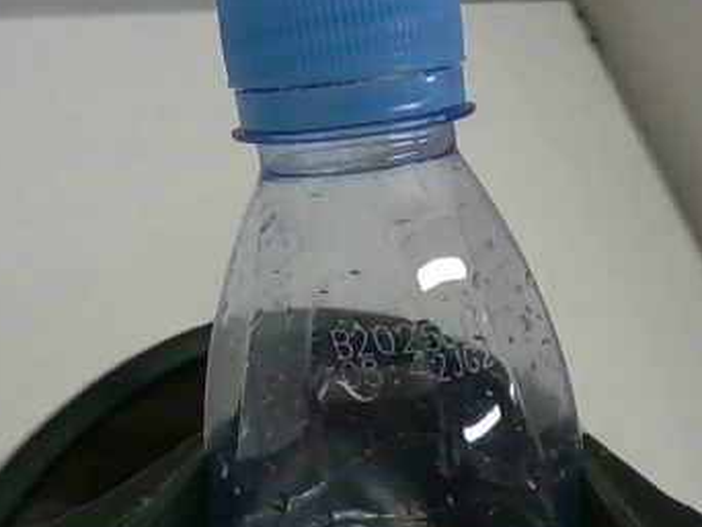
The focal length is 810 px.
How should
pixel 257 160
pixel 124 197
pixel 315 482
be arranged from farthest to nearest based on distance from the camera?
pixel 257 160 > pixel 124 197 > pixel 315 482

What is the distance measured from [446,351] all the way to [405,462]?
0.050 feet

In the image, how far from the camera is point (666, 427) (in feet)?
1.88

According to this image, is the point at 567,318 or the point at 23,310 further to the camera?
the point at 567,318

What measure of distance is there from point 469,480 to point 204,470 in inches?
1.74

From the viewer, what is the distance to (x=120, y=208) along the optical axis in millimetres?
474

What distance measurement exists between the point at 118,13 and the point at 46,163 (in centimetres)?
12.4

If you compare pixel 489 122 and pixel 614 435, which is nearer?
pixel 614 435

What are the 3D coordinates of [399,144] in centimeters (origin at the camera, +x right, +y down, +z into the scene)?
(0.6, -1.5, 10.4)

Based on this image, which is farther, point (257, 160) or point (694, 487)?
point (694, 487)

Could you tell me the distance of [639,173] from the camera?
2.264 ft

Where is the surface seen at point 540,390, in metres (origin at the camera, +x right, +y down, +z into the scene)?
(0.026, 0.018, 0.109)

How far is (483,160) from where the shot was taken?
24.15 inches

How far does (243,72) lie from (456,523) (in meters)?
0.06

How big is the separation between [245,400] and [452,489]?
0.03m

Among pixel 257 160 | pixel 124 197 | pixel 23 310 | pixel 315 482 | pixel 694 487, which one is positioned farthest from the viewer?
pixel 694 487

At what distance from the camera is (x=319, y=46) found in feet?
0.33

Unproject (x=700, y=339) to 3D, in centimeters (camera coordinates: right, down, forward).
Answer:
(28.8, 6.1, 63.4)

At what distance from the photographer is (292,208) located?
0.11 meters

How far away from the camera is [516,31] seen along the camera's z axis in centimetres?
70.3

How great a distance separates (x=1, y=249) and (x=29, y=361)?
0.06m

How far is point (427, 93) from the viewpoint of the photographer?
10.3 cm

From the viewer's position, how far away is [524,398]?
0.11 m
